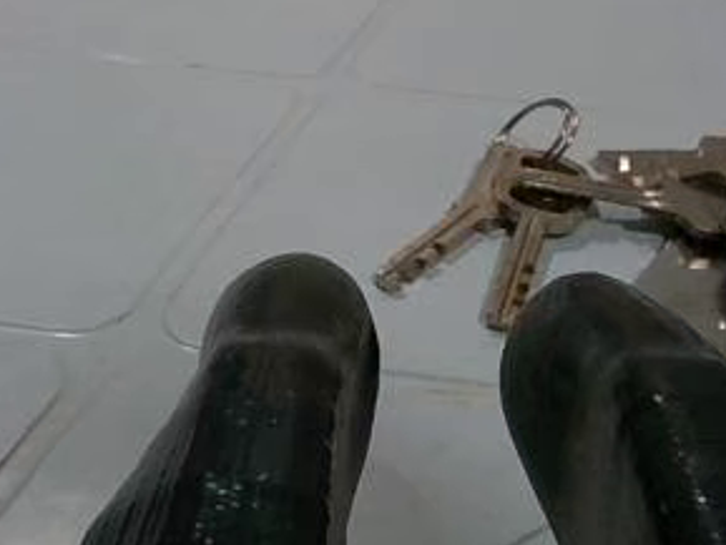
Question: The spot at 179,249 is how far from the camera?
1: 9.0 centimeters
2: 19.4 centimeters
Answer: 2

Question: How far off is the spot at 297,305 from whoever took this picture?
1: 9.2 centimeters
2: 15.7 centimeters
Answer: 1

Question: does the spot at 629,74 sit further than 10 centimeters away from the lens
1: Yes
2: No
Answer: 1

